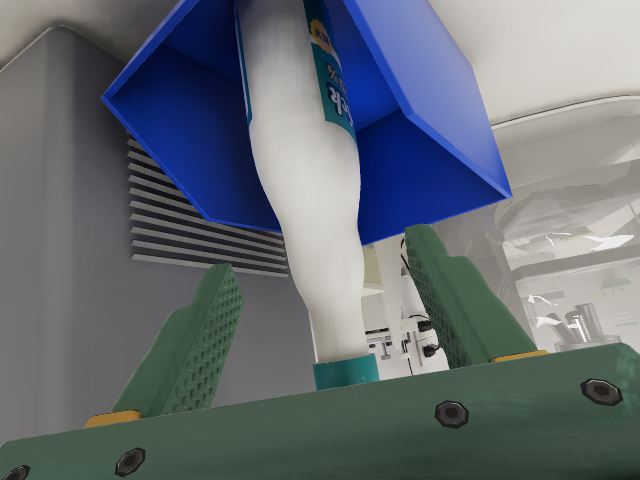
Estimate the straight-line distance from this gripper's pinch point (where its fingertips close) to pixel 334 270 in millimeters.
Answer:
35

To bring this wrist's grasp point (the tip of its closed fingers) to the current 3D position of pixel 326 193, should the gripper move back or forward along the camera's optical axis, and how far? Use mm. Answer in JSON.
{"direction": "forward", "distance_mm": 26}

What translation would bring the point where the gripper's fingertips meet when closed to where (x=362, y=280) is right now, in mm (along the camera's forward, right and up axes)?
(48, 22, -11)

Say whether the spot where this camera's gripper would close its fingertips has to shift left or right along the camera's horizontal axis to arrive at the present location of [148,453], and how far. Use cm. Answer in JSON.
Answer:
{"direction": "left", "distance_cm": 2.8}

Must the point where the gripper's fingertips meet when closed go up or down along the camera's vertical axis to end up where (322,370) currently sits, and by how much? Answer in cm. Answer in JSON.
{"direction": "down", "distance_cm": 5.3}

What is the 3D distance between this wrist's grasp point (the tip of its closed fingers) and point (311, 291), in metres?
0.043

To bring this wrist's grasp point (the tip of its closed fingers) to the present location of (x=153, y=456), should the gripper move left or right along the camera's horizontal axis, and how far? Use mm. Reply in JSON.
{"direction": "left", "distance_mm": 27}

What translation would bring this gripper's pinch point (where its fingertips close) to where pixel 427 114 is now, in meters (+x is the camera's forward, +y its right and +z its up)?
(0.013, 0.047, 0.066)

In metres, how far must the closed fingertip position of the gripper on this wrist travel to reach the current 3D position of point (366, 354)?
0.065

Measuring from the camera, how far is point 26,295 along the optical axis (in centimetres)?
17.9

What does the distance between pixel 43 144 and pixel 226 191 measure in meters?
0.098

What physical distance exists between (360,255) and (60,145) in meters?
0.165

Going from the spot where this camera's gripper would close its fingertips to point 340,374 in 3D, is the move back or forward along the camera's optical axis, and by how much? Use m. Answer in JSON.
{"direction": "forward", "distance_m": 0.027}

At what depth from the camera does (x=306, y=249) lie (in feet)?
0.608

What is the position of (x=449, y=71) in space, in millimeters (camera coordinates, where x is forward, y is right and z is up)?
(234, 80, 105)

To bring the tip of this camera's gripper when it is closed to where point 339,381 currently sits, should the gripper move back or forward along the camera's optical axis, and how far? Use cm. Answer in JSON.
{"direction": "forward", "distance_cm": 2.6}

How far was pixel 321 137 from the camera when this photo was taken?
6.86 inches

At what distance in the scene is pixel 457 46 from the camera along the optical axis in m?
0.289

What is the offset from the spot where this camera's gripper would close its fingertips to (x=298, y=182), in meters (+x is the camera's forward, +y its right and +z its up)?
(0.024, -0.010, 0.038)

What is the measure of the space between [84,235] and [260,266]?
146 millimetres
